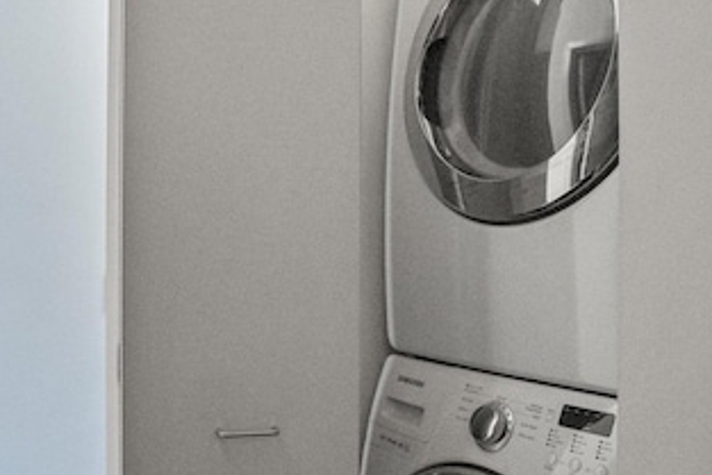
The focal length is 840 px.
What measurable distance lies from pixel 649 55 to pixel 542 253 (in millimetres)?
484

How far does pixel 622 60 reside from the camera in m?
0.98

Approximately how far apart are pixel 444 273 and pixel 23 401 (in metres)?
1.61

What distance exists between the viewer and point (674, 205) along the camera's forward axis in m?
0.89

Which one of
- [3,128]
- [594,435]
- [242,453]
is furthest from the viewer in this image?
[3,128]

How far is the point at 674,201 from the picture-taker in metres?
0.89

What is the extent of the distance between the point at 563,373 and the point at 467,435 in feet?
0.68

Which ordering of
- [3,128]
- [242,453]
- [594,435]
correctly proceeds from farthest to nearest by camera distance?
[3,128]
[242,453]
[594,435]

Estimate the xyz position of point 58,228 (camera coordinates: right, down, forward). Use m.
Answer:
(-0.95, -0.03, 2.64)

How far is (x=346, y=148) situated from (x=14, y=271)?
4.75 ft

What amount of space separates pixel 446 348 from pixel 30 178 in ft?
5.27

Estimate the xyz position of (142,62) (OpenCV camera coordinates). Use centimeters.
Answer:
(-36, -29, 139)

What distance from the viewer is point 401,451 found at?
1565 millimetres

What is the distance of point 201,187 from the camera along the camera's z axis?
4.71 feet

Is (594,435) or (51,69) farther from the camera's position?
(51,69)

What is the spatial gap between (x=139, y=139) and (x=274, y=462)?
0.61 meters

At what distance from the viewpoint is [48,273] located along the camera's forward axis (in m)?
2.62

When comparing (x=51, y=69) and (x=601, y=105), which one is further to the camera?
(x=51, y=69)

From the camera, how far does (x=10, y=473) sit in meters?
2.51

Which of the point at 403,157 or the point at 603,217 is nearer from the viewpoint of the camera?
the point at 603,217

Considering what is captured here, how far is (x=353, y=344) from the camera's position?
1.56 metres

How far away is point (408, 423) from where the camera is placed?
1.57 meters

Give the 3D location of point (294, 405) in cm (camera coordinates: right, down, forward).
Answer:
(-11, 30, 150)
